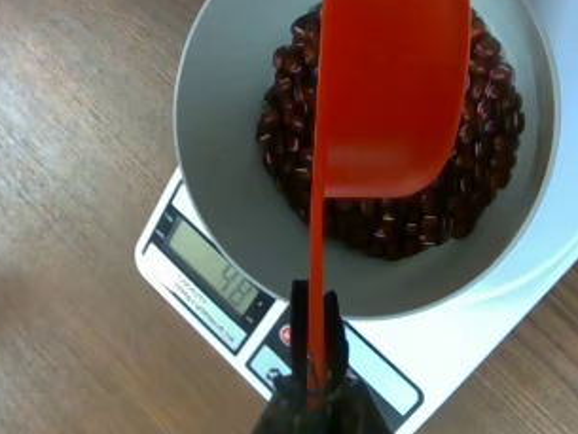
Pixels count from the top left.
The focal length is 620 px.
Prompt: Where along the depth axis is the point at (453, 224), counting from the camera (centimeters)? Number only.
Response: 20.5

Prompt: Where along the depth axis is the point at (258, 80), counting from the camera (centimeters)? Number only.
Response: 22.9

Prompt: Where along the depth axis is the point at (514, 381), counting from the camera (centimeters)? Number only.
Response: 25.2

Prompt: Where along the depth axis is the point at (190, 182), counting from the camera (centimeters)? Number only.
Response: 20.8

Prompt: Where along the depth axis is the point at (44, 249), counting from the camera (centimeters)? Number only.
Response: 36.0

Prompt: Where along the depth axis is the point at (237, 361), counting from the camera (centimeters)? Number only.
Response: 29.3

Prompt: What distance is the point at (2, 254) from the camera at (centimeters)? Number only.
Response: 37.5

